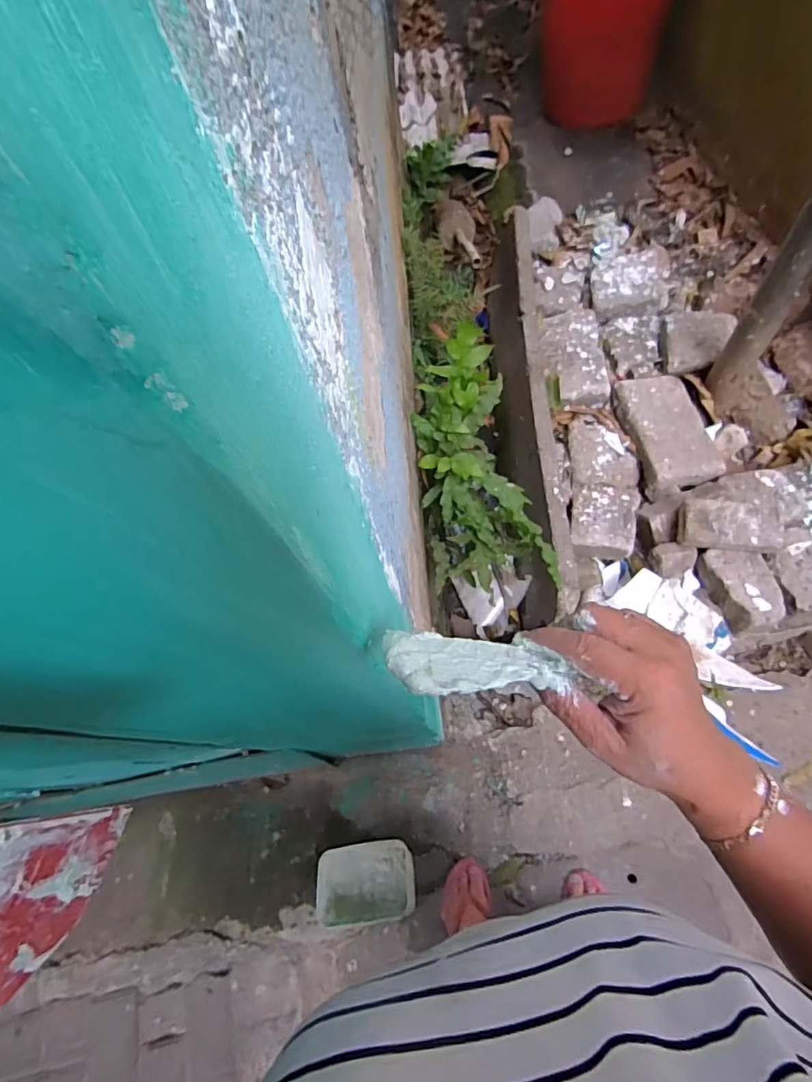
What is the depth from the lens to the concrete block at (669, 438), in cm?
141.9
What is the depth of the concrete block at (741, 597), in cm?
121.3
